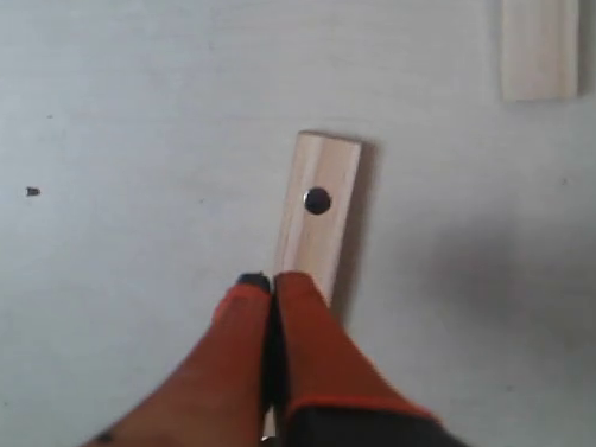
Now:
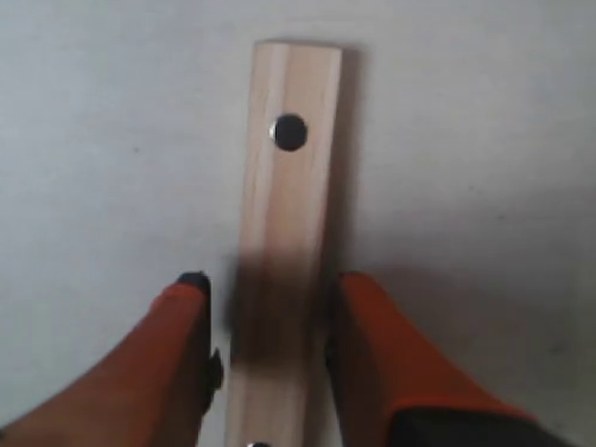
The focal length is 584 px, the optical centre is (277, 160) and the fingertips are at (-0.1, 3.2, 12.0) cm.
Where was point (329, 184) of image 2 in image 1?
[343, 241]
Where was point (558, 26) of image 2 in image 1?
[524, 145]
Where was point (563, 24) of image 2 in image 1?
[527, 144]
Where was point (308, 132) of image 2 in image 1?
[331, 202]
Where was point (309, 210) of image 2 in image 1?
[327, 259]
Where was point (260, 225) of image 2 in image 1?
[290, 266]
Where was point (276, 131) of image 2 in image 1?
[307, 199]
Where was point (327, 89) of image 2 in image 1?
[348, 172]
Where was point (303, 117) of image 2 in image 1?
[328, 191]
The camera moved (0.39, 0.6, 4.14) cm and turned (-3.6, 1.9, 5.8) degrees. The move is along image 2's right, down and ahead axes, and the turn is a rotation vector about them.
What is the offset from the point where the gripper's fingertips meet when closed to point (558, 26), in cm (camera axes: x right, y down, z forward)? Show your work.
Match in image 1: (524, 145)
Lens distortion: small
With the camera's turn undone = (524, 145) rotated by (3.6, -1.9, -5.8) degrees = (498, 85)
Shift in x = 498 - 558 = -60 px
Pixels from centre = 498 - 277 = 221 px
Depth = (focal length · move right - pixels from centre · move ahead) / shift = (584 · 0.39 - 221 · 4.14) / (-60) = (227.76 - 914.94) / (-60) = -687.18 / (-60) = 11.5 cm
Right of the camera = (x - centre x) · depth / focal length = (558 - 277) · 11.5 / 584 = 5.5 cm
Down from the camera = (y - centre y) · depth / focal length = (26 - 160) · 11.5 / 584 = -2.6 cm
Offset = (right, down, depth) - fingertips = (5.5, -2.6, 11.5) - (-0.1, 3.2, 12.0) = (5.6, -5.8, -0.5) cm
Is that point where the fingertips would close? no
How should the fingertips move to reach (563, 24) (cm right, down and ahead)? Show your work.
Match in image 1: (527, 144)
Lens distortion: small
With the camera's turn undone = (527, 144) rotated by (3.6, -1.9, -5.8) degrees = (501, 84)
Shift in x = 501 - 563 = -62 px
Pixels from centre = 501 - 277 = 224 px
Depth = (focal length · move right - pixels from centre · move ahead) / shift = (584 · 0.39 - 224 · 4.14) / (-62) = (227.76 - 927.36) / (-62) = -699.6 / (-62) = 11.3 cm
Right of the camera = (x - centre x) · depth / focal length = (563 - 277) · 11.3 / 584 = 5.5 cm
Down from the camera = (y - centre y) · depth / focal length = (24 - 160) · 11.3 / 584 = -2.6 cm
Offset = (right, down, depth) - fingertips = (5.5, -2.6, 11.3) - (-0.1, 3.2, 12.0) = (5.6, -5.8, -0.7) cm
Is that point where the fingertips would close? no
